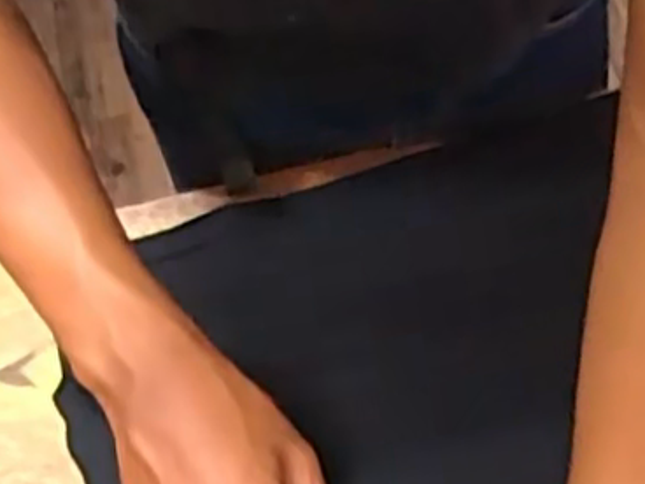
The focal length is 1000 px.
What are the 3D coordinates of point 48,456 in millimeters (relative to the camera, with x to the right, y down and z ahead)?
(-176, 141, 669)

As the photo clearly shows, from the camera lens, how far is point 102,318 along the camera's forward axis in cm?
47.1

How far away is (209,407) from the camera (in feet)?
1.531

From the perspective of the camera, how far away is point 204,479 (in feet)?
1.510

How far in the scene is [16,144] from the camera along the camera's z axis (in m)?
0.475

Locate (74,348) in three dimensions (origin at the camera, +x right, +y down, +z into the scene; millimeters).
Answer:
(-112, 50, 475)

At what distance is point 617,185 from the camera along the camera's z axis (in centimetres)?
39.3

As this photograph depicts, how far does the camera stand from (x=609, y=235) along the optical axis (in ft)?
1.314

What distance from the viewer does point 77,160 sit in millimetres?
490

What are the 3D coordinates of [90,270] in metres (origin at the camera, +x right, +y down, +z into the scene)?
(-0.104, 0.014, 0.472)

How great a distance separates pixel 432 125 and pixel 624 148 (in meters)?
0.314

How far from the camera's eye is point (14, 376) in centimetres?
70.2

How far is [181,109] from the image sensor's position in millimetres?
666
